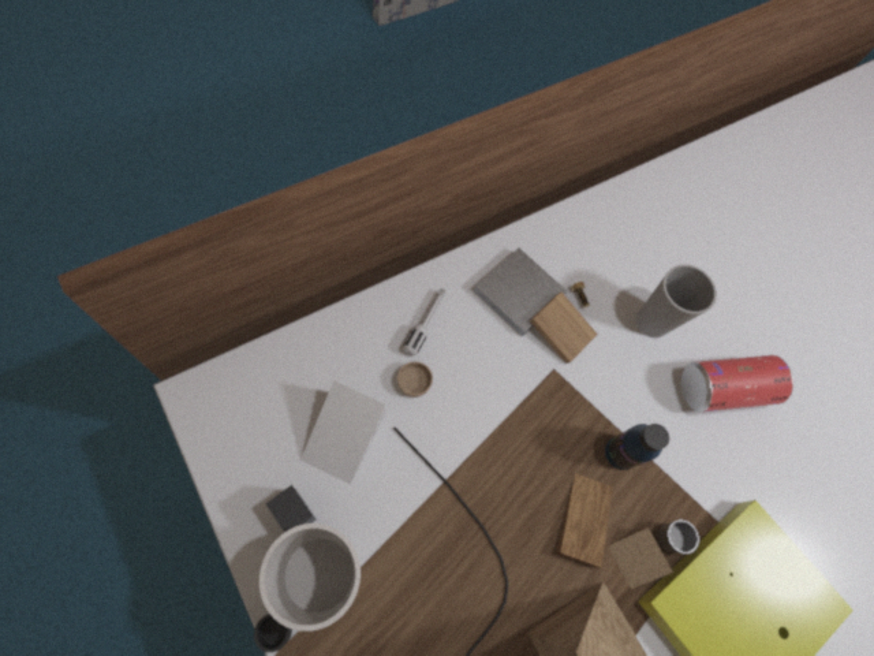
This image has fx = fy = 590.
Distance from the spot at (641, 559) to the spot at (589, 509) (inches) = 3.2
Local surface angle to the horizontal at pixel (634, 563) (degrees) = 33
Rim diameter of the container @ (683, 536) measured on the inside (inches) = 1.4
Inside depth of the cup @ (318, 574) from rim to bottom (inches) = 4.2
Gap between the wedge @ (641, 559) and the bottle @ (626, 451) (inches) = 2.8
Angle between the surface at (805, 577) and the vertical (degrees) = 90
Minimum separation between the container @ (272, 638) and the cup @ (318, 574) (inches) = 0.3
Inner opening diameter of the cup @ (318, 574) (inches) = 3.4
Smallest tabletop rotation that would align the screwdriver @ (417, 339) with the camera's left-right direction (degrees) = 64
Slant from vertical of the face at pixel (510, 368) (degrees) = 90
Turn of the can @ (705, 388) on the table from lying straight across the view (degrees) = 7
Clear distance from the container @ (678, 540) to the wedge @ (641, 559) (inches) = 0.5
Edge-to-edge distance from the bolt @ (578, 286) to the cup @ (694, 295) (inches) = 2.7
